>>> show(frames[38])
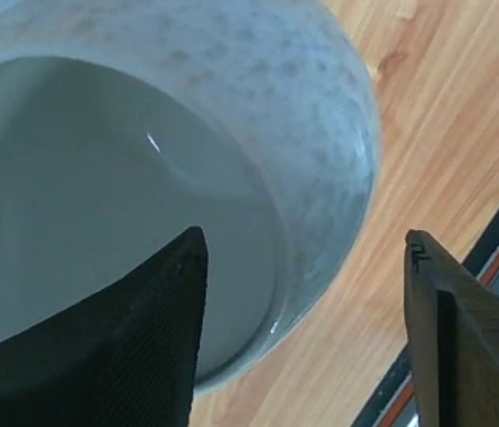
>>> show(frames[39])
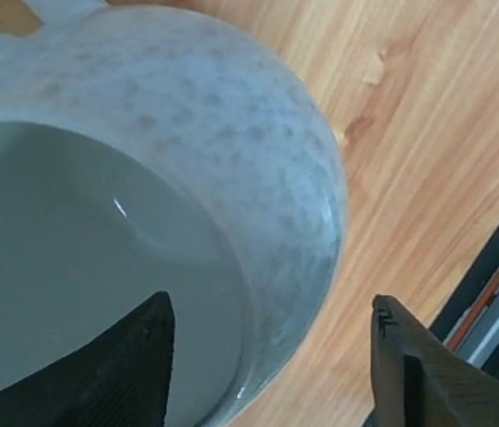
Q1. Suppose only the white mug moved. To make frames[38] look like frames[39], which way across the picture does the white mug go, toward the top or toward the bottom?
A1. toward the bottom

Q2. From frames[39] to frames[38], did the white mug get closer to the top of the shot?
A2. yes

